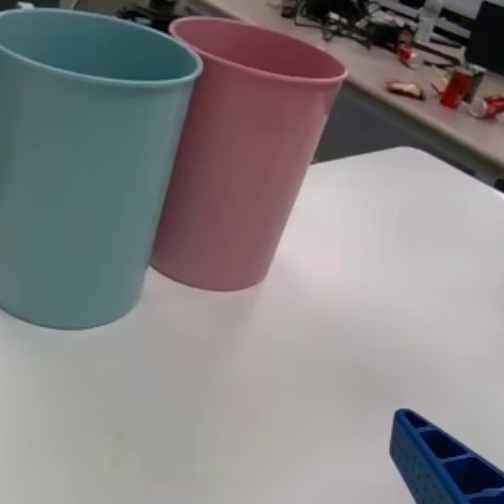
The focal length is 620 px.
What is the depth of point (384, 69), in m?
1.936
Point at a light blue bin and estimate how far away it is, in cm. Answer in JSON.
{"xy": [82, 140], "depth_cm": 41.6}
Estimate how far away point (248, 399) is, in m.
0.491
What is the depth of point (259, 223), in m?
0.570
